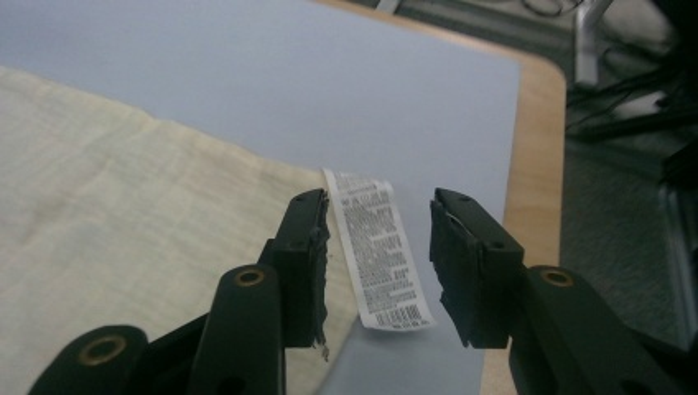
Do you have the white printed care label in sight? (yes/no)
yes
